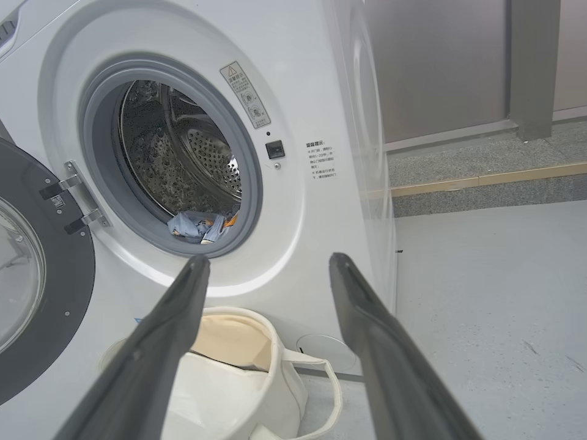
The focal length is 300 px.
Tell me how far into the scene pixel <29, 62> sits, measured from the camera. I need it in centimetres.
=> Around 40.8 centimetres
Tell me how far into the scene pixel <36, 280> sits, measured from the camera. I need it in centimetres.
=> Around 47.7 centimetres
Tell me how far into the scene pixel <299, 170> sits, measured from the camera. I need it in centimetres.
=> Around 40.5 centimetres
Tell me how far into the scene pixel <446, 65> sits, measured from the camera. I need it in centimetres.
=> Around 110.2 centimetres
